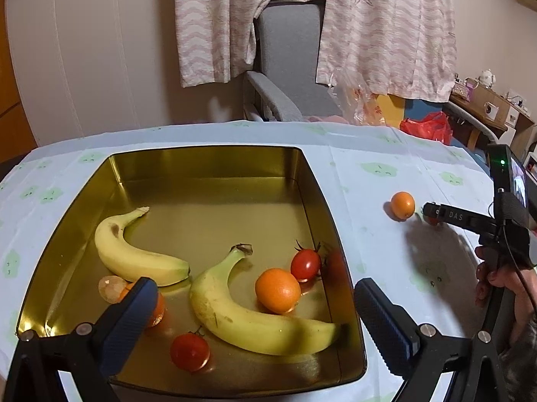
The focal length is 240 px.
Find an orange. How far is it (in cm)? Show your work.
Pixel: (277, 287)
Edges: (265, 307), (290, 273)
Size in the image = √((290 − 265)² + (307 − 273)²) = 42 px
Actual size ≈ 3.4 cm
Distance = focal length × actual size / size in the image = 240 × 3.4 / 42 = 19.4 cm
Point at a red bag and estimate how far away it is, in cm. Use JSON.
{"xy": [434, 126], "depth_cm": 71.0}
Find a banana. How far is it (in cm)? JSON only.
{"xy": [245, 328], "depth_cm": 15.2}
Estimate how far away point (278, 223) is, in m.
0.270
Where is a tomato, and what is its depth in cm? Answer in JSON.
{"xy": [190, 351], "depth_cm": 14.3}
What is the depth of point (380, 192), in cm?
31.4
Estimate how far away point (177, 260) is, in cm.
20.7
